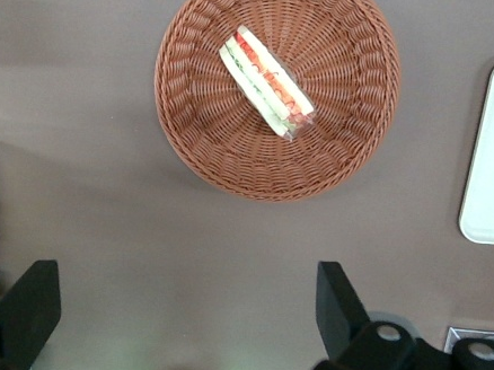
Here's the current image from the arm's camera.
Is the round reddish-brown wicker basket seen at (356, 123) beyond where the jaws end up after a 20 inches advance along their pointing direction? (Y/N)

N

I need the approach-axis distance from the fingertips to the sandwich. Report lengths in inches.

about 13.2 inches

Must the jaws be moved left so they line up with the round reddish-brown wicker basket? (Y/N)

N

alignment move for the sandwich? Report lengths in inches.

2.4 inches right / 1.9 inches up

